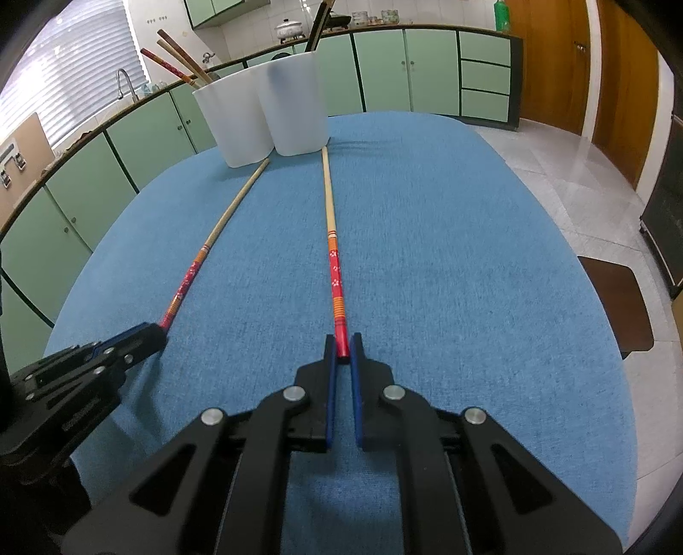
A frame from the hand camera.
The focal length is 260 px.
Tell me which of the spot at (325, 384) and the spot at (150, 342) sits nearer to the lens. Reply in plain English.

The spot at (325, 384), it seems.

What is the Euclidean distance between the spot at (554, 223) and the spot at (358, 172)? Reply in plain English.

Straight line: 181 mm.

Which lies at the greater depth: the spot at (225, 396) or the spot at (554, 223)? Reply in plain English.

It would be the spot at (554, 223).

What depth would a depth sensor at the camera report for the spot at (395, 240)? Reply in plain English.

That's 167 mm.

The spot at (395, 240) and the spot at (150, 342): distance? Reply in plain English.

About 173 mm apart.

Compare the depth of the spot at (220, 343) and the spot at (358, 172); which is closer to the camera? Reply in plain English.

The spot at (220, 343), I think.

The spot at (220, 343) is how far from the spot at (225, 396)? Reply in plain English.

Around 34 mm.

